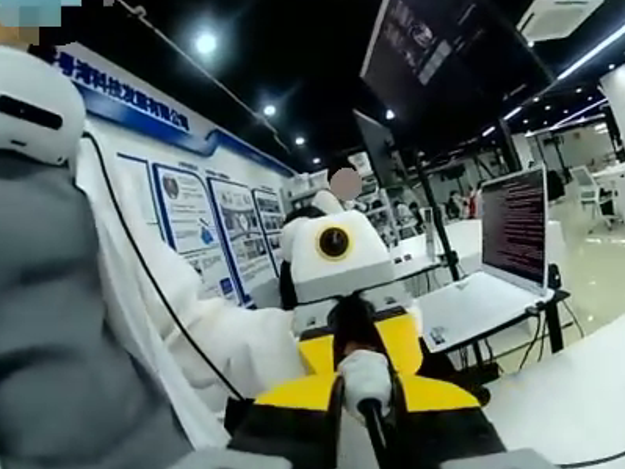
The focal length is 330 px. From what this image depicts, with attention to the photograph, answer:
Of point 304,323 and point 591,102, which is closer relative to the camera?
point 304,323

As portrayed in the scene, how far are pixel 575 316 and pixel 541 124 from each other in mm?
3986

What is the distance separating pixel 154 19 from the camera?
1917 millimetres

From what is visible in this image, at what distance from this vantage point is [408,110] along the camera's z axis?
0.82 m

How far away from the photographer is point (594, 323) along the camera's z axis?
153.4cm

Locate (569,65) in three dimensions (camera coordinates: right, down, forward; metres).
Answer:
(3.672, -2.571, 3.318)

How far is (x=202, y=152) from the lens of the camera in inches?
106.82

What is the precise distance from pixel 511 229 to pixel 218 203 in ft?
8.18

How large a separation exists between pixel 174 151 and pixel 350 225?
2437 millimetres

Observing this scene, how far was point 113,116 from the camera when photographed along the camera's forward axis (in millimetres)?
1763

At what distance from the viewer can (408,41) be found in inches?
23.47

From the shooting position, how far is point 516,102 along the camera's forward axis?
1.488 ft

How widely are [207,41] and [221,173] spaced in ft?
3.99

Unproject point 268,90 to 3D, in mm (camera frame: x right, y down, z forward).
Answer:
(-531, -1576, 3409)

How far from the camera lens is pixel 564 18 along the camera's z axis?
1937 mm

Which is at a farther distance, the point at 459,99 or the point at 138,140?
the point at 138,140

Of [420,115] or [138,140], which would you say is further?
[138,140]

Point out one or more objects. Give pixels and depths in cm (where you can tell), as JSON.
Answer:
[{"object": "black cable", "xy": [375, 430]}, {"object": "gland", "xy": [364, 380], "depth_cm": 11.3}]
